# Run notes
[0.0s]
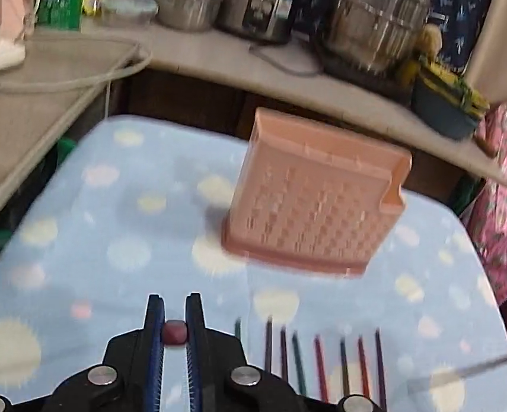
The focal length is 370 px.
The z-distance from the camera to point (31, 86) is 42.4 centimetres.
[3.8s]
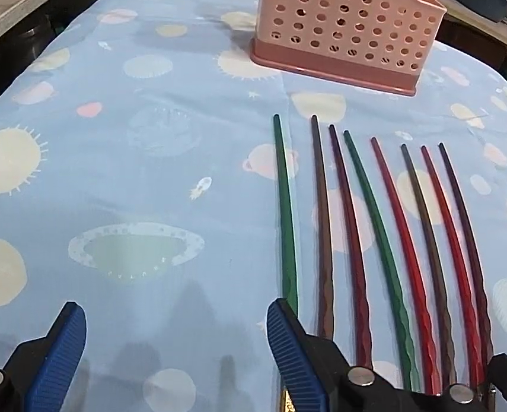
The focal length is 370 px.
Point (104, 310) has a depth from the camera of 16.7 centimetres.
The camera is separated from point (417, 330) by 19.2 centimetres.
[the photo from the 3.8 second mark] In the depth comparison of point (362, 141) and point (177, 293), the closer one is point (177, 293).
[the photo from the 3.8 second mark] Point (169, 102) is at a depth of 27.6 centimetres.
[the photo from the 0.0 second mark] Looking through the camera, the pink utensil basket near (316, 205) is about 36.2 centimetres away.
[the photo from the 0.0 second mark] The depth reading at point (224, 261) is 38.7 centimetres.
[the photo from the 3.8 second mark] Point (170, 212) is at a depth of 21.1 centimetres.
